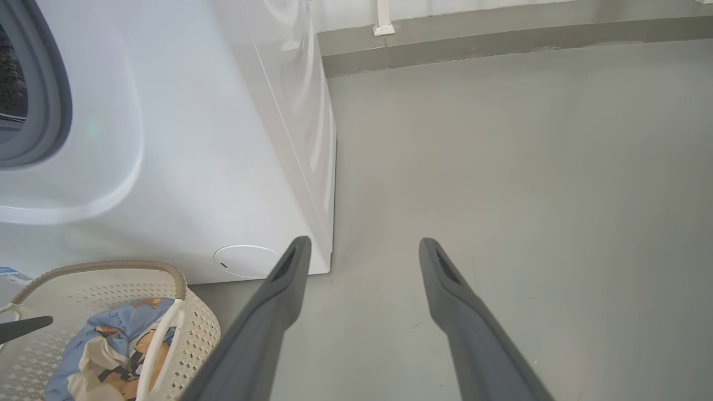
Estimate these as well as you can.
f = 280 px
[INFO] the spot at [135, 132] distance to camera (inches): 9.2
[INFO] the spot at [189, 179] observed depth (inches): 10.5
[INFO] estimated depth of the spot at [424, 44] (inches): 32.3
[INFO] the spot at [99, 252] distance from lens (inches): 14.5
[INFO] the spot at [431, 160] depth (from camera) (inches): 23.3
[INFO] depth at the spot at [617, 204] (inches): 18.1
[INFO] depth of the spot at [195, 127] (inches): 8.7
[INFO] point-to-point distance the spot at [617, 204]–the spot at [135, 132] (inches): 27.0
